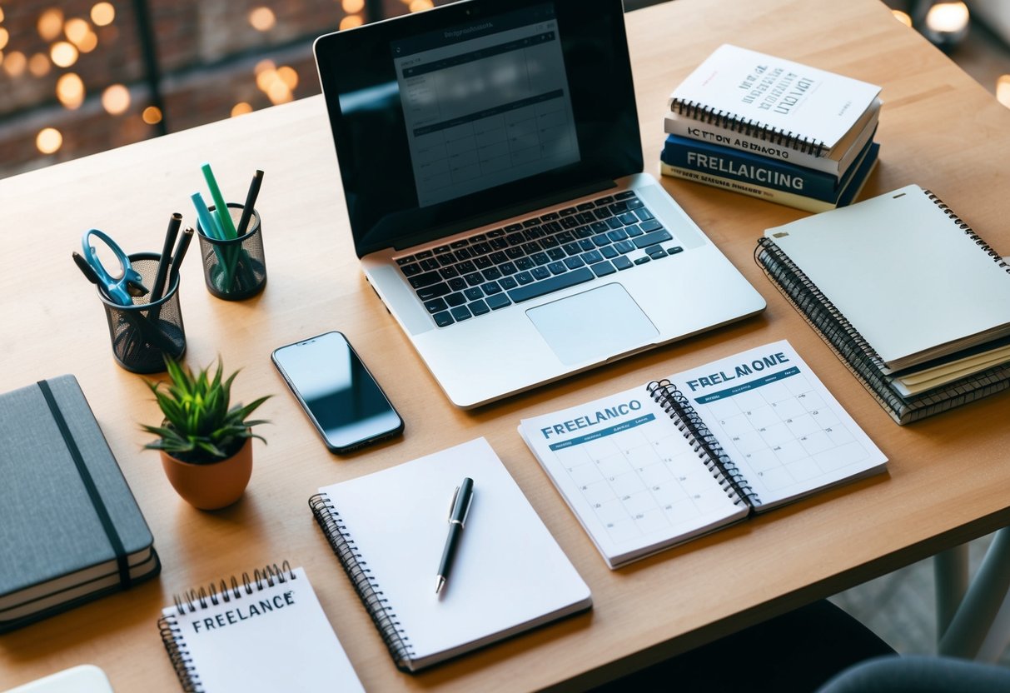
Work out how far the blue book cover is from the camera's viewpoint. A rough figure will do. Tell me briefly. Depth: 6 ft.
What depth does the camera see the spiral notebook at pixel <698, 450> at? A rough figure will do. Tell me briefly. Roughly 5 ft from the viewpoint.
Tell me the distance between the camera and the spiral binding coil at pixel <364, 580>. A rough figure will do. Tell me briefly. 5 ft, roughly.
For the log: distance between the spiral notebook at pixel <698, 450> and the laptop keyboard at pixel <535, 257>? A rough figure will do. Tell me briefly. Around 1 ft, point to point.
